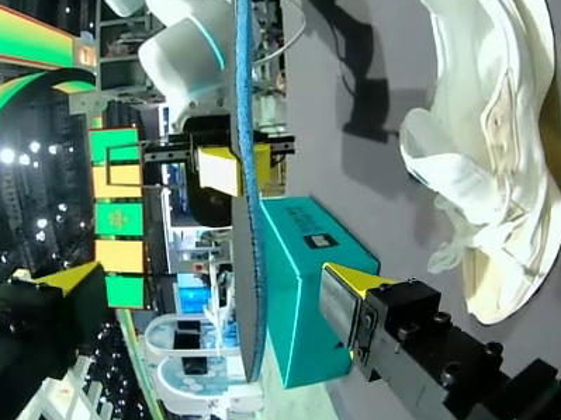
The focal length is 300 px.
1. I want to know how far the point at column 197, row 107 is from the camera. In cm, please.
It's about 32.4 centimetres away.
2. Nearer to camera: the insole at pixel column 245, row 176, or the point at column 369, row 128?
Looks like the insole at pixel column 245, row 176.
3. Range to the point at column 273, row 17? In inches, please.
I'd say 85.5 inches.
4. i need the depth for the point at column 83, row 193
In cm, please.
Around 633.8 centimetres.
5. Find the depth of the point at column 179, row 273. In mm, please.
The camera is 6781 millimetres from the point at column 179, row 273.
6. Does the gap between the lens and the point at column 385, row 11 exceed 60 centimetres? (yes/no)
No
